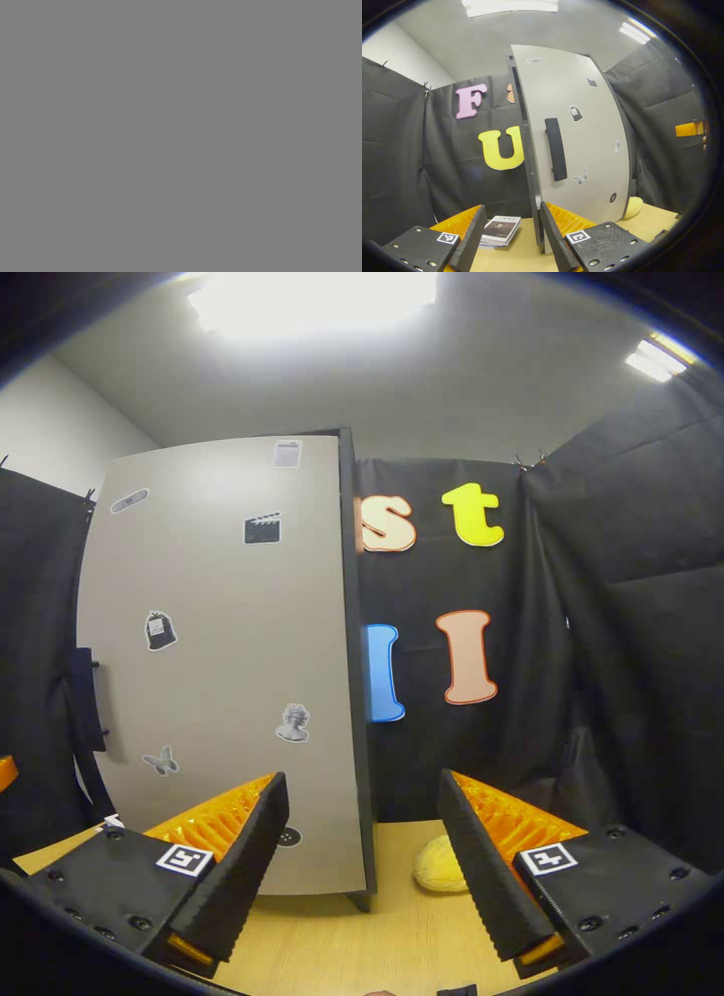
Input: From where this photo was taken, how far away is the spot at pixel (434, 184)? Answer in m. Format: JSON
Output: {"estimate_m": 0.694}
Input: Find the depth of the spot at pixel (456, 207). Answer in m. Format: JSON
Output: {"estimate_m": 0.734}
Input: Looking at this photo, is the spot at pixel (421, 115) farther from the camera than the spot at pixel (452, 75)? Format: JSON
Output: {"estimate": false}
